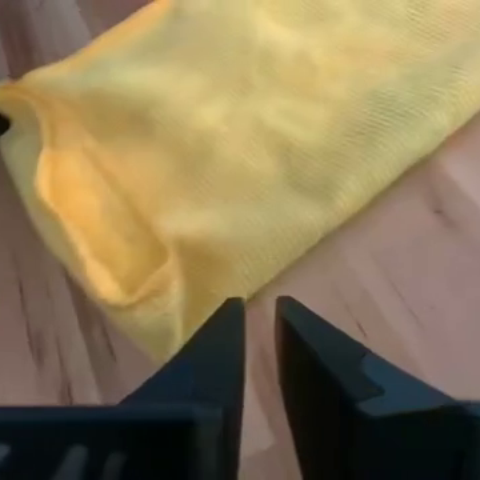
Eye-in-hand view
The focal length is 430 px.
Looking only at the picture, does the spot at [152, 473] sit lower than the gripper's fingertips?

Yes.

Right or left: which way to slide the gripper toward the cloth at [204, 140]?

Left.

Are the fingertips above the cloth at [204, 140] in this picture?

No.

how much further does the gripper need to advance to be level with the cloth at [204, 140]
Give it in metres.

0.063 m.

